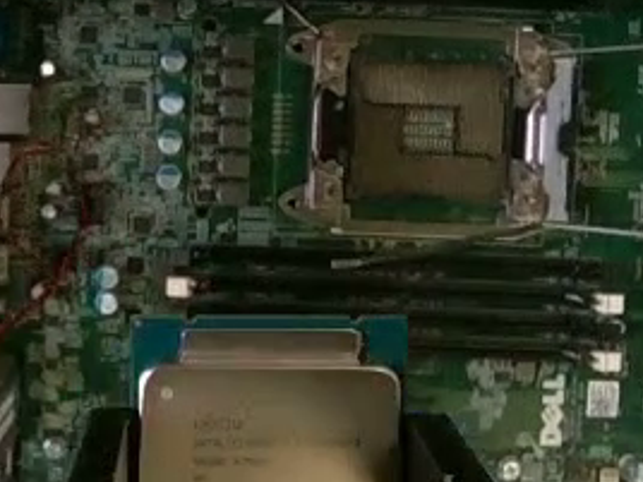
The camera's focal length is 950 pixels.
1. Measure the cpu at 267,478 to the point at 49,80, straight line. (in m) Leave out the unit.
0.231
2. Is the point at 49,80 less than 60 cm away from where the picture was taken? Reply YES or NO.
YES
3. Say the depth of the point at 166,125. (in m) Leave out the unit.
0.336
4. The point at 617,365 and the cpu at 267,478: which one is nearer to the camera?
cpu at 267,478
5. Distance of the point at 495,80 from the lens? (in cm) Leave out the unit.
34.4
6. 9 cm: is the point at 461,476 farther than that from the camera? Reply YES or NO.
YES
